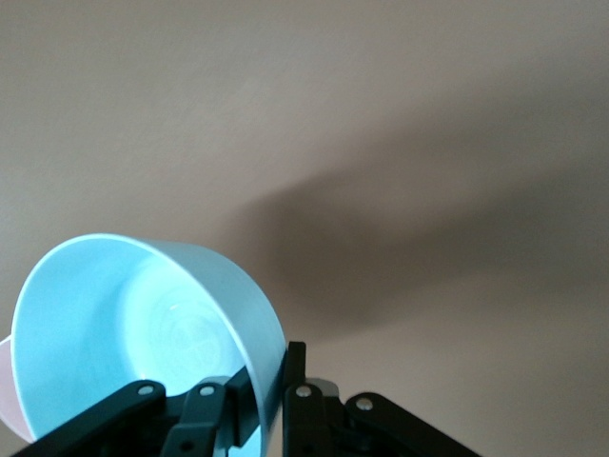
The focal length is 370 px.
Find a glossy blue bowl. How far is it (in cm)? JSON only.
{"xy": [117, 309], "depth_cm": 18.0}
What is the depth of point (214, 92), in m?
0.244
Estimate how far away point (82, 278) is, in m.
0.159
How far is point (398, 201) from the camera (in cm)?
24.9
